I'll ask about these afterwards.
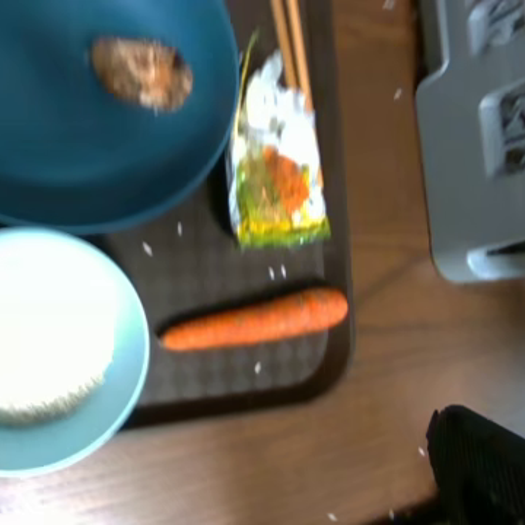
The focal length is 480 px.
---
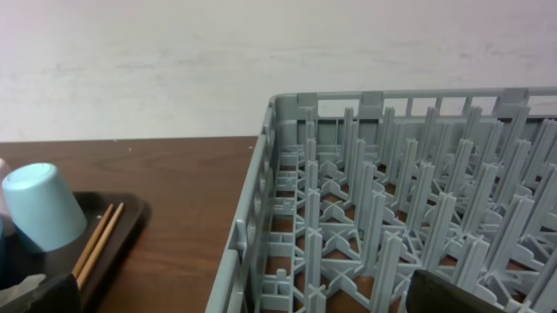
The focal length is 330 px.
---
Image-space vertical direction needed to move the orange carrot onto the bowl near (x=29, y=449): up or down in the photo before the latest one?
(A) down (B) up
(A) down
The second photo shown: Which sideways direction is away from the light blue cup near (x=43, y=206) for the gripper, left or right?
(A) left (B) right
(B) right
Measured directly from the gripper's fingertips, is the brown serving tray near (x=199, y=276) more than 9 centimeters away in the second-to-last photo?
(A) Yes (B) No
(A) Yes
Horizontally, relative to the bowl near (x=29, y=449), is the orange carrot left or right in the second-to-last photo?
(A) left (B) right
(B) right
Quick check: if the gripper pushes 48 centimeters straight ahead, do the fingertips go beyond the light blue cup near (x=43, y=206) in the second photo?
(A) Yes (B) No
(A) Yes
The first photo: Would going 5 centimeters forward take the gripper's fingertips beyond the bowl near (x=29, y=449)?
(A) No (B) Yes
(A) No
